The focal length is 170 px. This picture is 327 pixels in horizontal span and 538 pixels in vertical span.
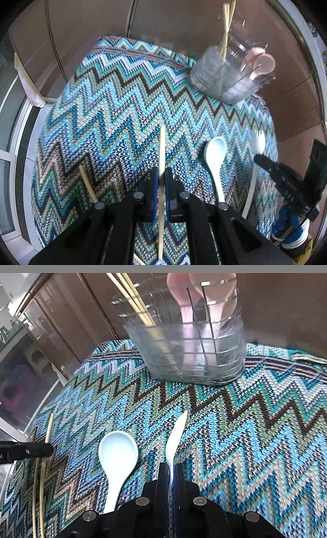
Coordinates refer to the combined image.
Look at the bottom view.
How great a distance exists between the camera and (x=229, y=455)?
151 mm

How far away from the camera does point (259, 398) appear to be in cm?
17.7

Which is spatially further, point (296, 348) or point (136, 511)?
point (296, 348)

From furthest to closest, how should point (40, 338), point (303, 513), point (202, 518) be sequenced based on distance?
1. point (40, 338)
2. point (303, 513)
3. point (202, 518)

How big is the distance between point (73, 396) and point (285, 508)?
1.224ft

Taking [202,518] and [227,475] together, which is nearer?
[202,518]

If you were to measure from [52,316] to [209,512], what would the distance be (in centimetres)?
61.1

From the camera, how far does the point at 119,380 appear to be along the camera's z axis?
0.28m

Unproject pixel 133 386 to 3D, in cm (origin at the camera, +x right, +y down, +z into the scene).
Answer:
(-4.5, -3.0, 26.0)

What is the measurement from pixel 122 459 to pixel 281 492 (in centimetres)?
16.6

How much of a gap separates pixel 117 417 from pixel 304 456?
235 millimetres

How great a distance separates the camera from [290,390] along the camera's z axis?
16.8 centimetres

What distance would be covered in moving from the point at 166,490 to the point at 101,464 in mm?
115

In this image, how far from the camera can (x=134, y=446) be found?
0.17 m

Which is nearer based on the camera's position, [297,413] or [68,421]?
[297,413]

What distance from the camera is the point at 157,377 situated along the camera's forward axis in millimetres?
248

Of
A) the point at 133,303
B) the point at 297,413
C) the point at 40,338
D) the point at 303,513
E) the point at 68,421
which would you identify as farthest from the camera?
the point at 40,338

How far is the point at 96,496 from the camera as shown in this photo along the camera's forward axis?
16.8cm

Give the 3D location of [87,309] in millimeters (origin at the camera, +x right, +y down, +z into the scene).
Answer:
(-188, -242, 344)

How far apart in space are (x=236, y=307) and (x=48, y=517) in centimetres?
35.7

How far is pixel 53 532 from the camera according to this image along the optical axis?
14.8 cm

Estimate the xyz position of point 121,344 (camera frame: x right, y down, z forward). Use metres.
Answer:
(-0.099, -0.146, 0.373)

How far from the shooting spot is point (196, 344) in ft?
0.56
